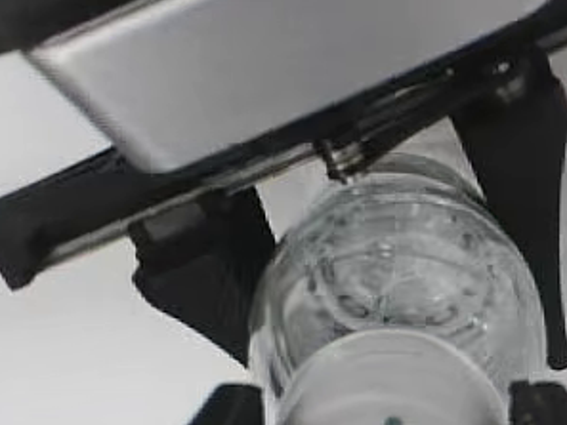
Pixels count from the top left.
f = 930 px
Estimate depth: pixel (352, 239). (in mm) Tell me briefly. From the viewpoint of this photo, pixel (352, 239) is 171 millimetres away.
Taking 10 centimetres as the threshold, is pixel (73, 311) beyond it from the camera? Yes
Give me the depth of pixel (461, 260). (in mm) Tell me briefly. Seen from the camera, pixel (461, 260) lies at a depth of 167 millimetres.
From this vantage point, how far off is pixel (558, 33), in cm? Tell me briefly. Seen from the camera, pixel (558, 33) lies at a depth of 19.9 centimetres.
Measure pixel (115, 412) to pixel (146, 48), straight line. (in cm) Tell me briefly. Measured point to point, pixel (115, 412) and pixel (146, 48) are 20.3 centimetres apart.
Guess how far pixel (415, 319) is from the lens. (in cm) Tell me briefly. The camera is separated from pixel (415, 319) by 16.6 centimetres.
